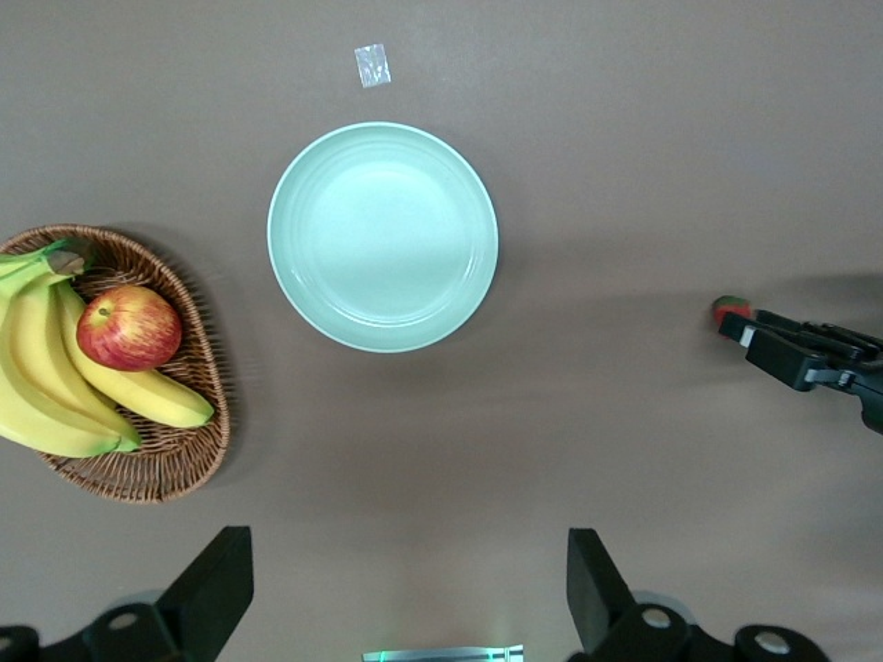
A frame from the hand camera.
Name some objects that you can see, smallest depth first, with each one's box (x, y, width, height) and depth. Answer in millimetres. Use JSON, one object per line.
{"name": "yellow banana", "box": [0, 250, 134, 207], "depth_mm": 428}
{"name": "clear tape piece", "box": [355, 44, 37, 44], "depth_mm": 433}
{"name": "red apple", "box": [77, 285, 105, 86], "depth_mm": 435}
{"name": "yellow banana", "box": [8, 279, 133, 166], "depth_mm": 435}
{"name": "turquoise plate", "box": [268, 123, 230, 230], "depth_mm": 476}
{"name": "yellow banana", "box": [54, 281, 160, 147], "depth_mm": 483}
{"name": "brown wicker basket", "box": [0, 225, 230, 278], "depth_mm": 546}

